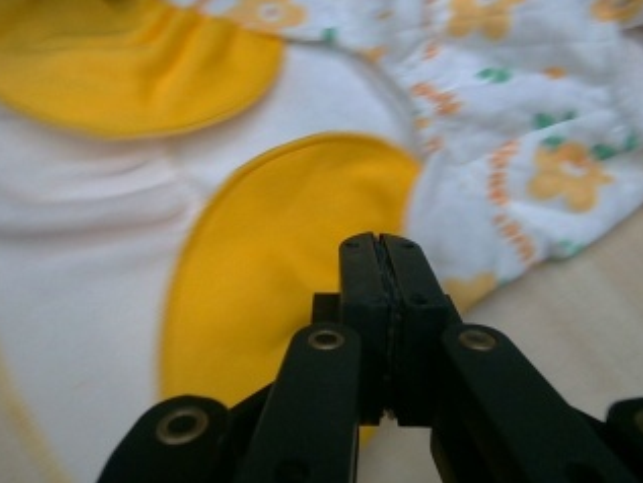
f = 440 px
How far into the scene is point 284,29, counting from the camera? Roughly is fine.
20 cm.
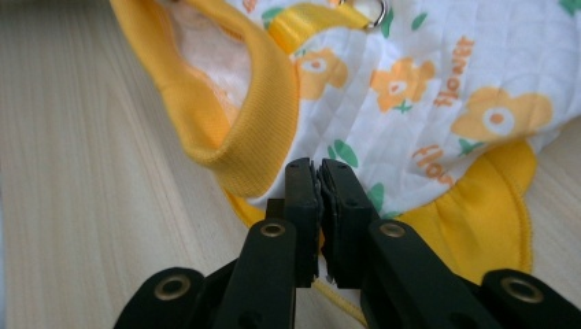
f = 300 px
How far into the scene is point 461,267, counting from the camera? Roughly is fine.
9 cm.
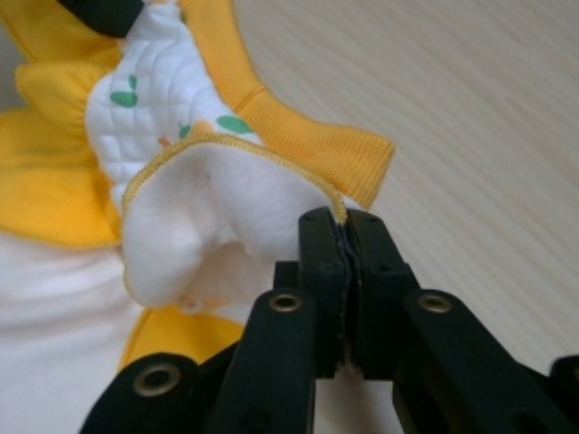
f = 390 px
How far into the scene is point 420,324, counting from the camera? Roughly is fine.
6 cm.
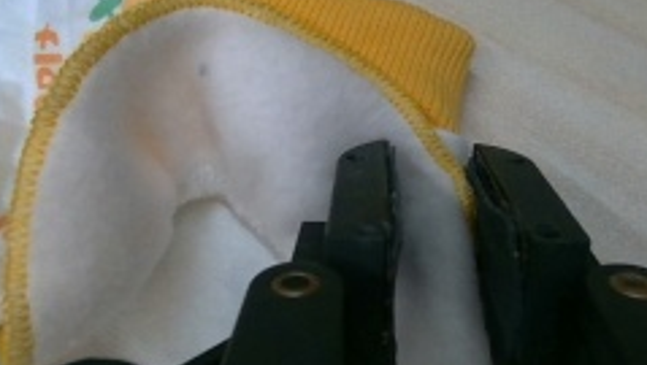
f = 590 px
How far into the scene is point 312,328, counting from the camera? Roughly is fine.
6 cm.
